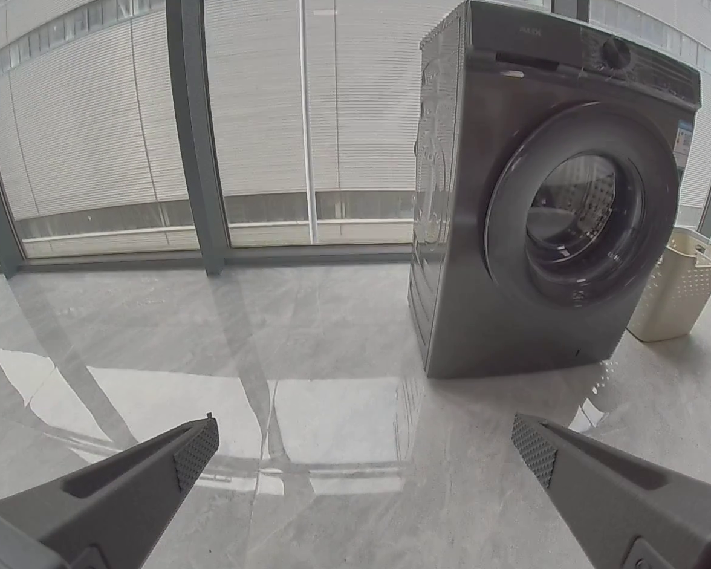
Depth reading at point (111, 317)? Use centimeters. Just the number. 102.6
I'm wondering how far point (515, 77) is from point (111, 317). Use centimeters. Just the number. 142.5
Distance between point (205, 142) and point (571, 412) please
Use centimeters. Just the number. 151.5
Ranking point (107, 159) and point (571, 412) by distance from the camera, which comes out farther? point (107, 159)
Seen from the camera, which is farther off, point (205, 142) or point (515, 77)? point (205, 142)
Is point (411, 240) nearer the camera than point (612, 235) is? Nope
